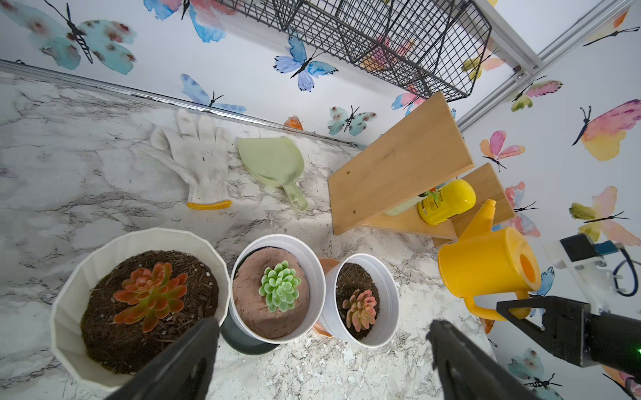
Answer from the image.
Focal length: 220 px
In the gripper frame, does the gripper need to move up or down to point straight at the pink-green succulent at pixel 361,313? down
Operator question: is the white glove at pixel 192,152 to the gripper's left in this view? Yes.
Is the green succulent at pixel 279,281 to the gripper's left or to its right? left
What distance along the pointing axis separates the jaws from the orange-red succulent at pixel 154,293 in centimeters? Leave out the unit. 10.8
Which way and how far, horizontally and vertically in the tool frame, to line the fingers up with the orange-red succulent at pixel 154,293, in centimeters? left 17.7, then down 9.7
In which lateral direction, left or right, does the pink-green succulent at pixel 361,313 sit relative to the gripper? right
